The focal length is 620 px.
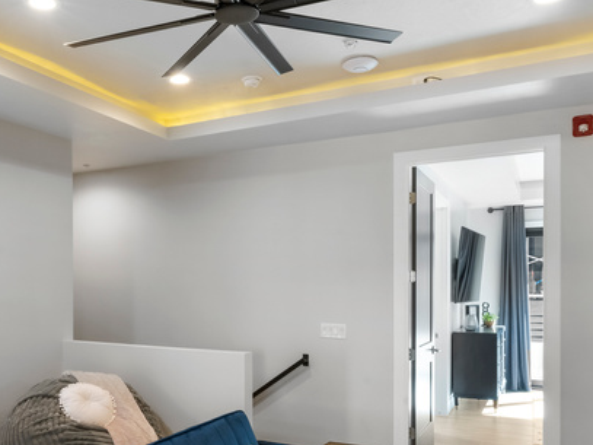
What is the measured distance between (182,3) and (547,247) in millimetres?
3052

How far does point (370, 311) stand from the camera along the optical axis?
4.73 metres

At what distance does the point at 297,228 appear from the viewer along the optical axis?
16.5ft

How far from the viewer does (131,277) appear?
18.3 feet

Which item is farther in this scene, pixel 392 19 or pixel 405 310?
pixel 405 310

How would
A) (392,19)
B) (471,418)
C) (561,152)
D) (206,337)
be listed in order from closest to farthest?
1. (392,19)
2. (561,152)
3. (206,337)
4. (471,418)

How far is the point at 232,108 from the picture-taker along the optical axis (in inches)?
189

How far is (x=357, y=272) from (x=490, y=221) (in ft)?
14.5

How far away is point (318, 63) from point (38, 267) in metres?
2.36

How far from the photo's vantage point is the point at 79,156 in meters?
5.19

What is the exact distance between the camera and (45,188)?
14.2ft

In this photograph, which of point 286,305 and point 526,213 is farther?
point 526,213

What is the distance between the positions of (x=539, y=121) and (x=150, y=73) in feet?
8.31

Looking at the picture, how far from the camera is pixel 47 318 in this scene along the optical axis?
4.26 metres

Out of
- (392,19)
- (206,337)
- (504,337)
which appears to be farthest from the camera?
(504,337)

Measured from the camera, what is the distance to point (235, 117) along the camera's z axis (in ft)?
15.4

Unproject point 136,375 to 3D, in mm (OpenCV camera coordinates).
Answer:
(-1152, 1095, 4170)

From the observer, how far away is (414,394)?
4674 millimetres

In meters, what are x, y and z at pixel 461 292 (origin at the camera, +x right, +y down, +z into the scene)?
(1.85, 0.87, 7.77)

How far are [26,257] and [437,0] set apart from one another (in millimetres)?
2982

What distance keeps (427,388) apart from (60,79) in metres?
3.74

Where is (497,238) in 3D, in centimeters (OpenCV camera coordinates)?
(252, 27, 879)

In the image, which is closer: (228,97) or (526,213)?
(228,97)
